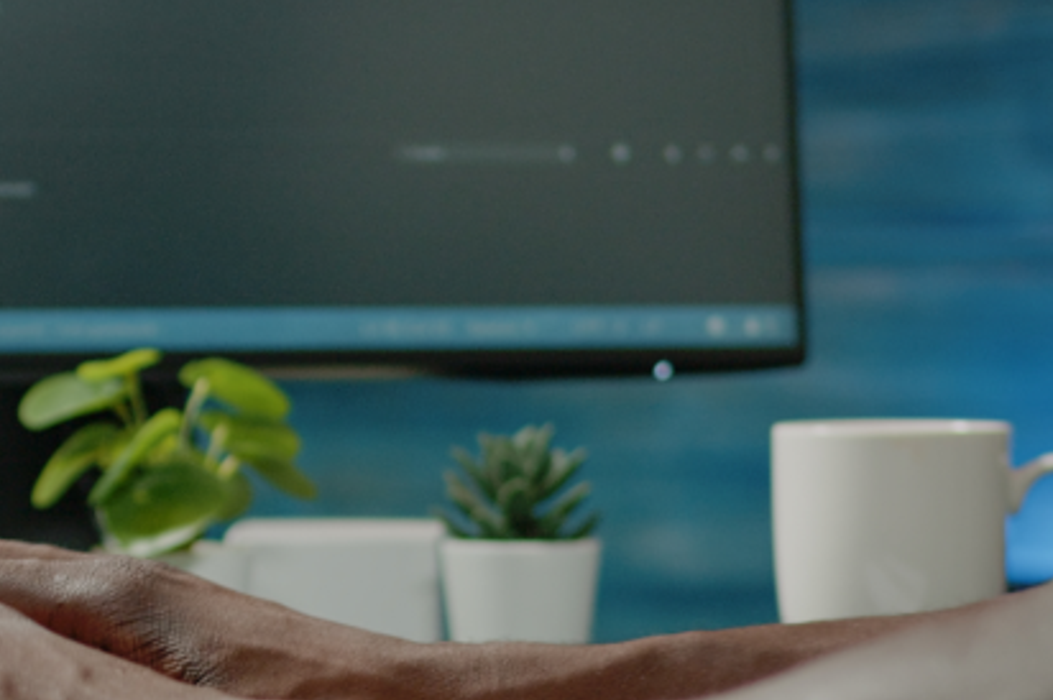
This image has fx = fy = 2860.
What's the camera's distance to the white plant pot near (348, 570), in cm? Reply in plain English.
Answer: In this image, the depth of the white plant pot near (348, 570) is roughly 106.9 cm.
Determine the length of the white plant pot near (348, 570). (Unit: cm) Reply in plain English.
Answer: The estimated length of the white plant pot near (348, 570) is 8.1 cm.
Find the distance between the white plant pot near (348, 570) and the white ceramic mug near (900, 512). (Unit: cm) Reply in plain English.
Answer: Straight-line distance, the white plant pot near (348, 570) to the white ceramic mug near (900, 512): 20.5 cm.
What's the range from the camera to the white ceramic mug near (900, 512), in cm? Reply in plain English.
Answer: In this image, the depth of the white ceramic mug near (900, 512) is roughly 102.5 cm.
